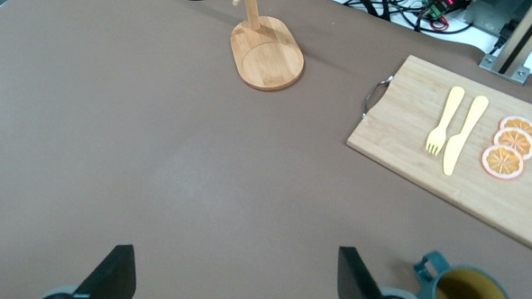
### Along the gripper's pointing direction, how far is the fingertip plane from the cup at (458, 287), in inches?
Looks like 10.7 in.

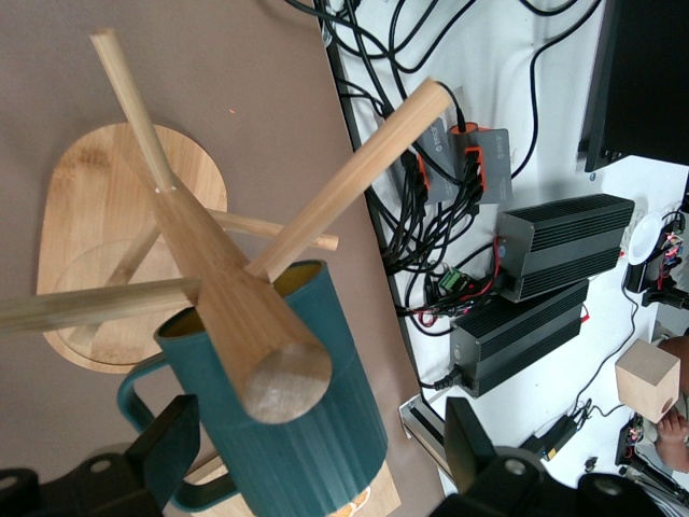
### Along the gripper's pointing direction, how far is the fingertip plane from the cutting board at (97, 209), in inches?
Looks like 6.1 in.

